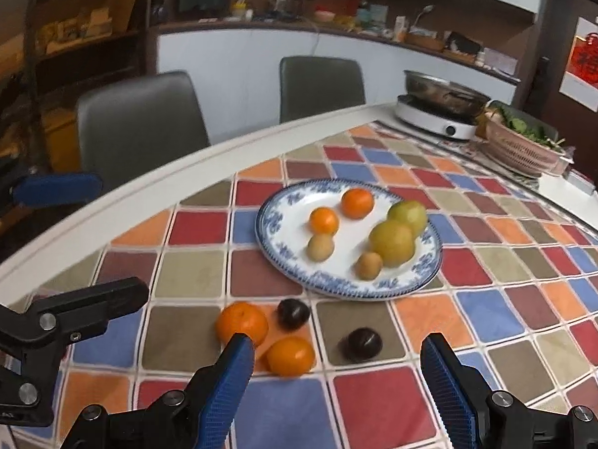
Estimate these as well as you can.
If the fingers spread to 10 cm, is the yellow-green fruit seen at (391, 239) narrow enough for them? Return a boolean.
true
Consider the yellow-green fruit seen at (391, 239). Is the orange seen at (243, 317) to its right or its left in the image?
left
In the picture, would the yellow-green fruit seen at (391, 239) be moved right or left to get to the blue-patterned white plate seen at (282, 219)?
left
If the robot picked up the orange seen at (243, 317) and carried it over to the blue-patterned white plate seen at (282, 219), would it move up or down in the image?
up
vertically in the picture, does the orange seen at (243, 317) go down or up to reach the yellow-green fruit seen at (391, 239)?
up
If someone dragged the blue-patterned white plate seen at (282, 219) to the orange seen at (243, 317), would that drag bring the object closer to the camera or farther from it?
closer
